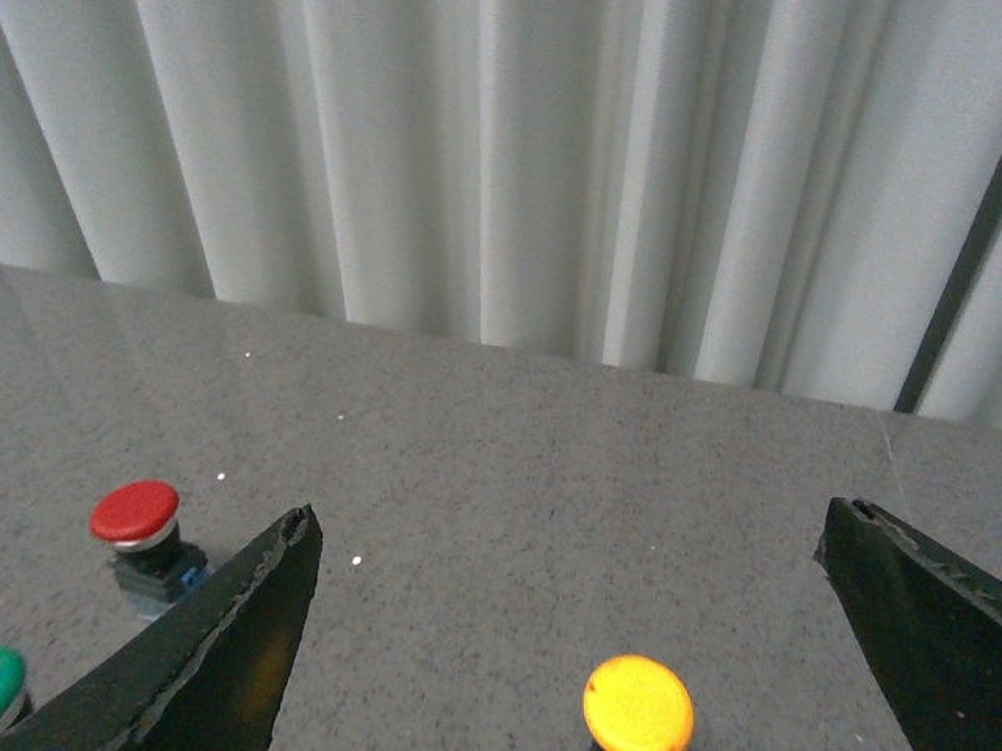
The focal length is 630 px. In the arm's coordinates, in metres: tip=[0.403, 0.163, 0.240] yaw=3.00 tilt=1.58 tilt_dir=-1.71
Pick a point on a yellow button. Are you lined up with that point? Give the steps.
Yellow button: at (637, 704)
Spot straight below the gripper: below the picture
Gap right in the picture ~ 0.037 m
Gap up in the picture ~ 0.058 m
Picture right, in the arm's axes = (cos(yaw), sin(yaw)) = (cos(3.00), sin(3.00)) = (-0.990, 0.141)
Picture up, in the arm's axes = (-sin(yaw), cos(yaw)) = (-0.141, -0.990)
Move = gap right * picture right + gap up * picture up = 0.037 * (-0.990, 0.141) + 0.058 * (-0.141, -0.990) = (-0.045, -0.052) m
Goal = tip + move = (0.403, 0.163) + (-0.045, -0.052) = (0.358, 0.111) m
Length of the move = sqrt((-0.045)**2 + (-0.052)**2) = 0.069 m
Lined up (within 0.02 m)? 0.069 >= 0.02, so no
